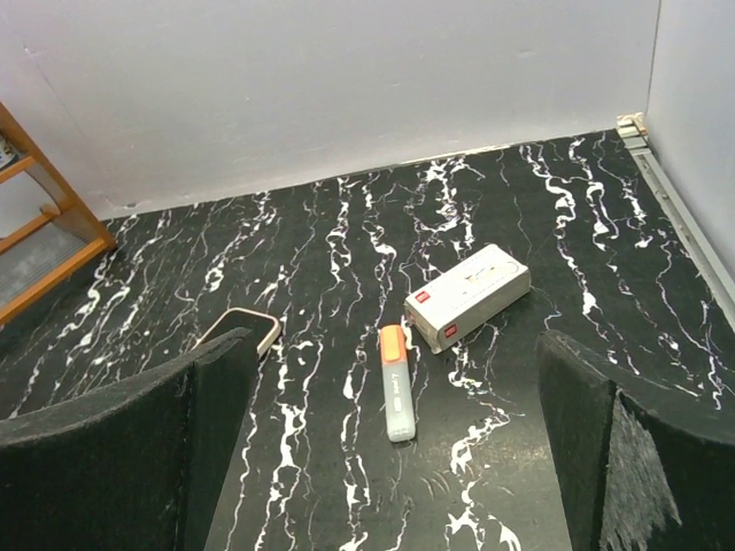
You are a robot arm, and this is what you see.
For the fingertips to be even with the phone located at (264, 327), the arm must advance 21.8 centimeters.
Aligning the TCP with the phone located at (264, 327) requires a shift to the left.
Distance from the fingertips to the marker: 28.7 centimeters.
